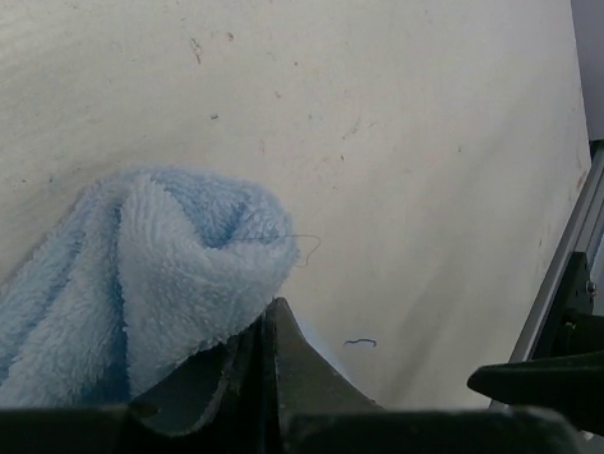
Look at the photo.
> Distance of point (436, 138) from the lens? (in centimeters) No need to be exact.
27 cm
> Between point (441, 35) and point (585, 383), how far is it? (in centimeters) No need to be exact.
19 cm
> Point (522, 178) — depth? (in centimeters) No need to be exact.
37 cm
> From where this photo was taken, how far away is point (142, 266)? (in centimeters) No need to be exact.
11 cm
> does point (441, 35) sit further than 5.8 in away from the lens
Yes
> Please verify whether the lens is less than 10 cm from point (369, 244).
No
